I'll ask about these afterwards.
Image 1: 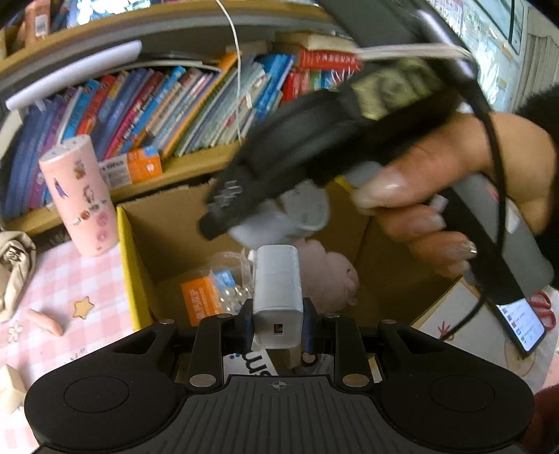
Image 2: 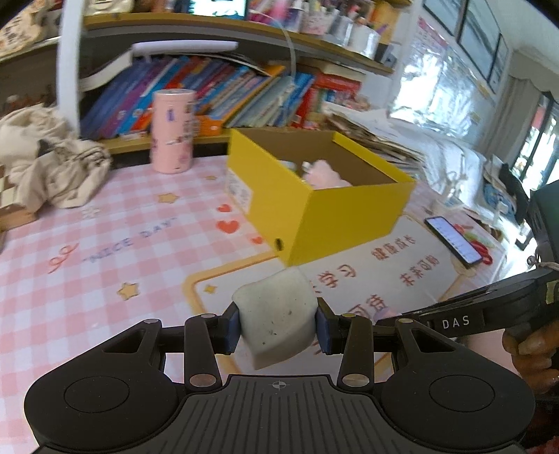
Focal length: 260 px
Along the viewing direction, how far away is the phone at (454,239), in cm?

50.3 centimetres

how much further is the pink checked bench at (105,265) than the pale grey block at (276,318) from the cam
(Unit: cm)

14.9 centimetres

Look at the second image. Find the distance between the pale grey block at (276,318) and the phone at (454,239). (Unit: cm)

54.8 centimetres

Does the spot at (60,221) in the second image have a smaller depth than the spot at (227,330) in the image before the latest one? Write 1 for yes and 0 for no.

0

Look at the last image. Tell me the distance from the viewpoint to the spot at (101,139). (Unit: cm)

47.3 centimetres

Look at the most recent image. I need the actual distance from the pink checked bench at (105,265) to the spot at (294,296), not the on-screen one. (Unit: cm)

27.1 centimetres

